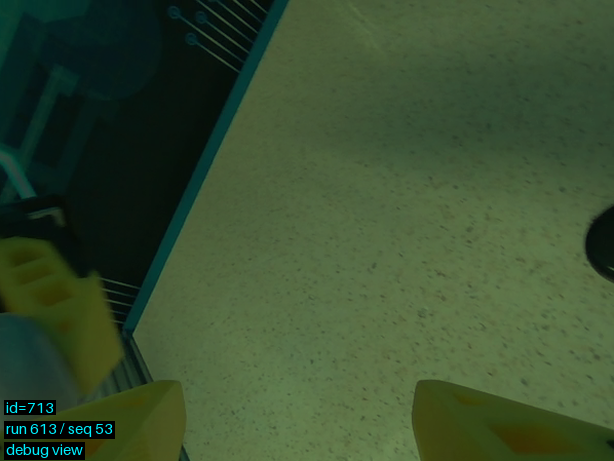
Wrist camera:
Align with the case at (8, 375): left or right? left
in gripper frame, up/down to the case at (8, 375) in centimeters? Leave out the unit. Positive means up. 0.7
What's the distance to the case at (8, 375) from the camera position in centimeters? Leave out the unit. 9.0
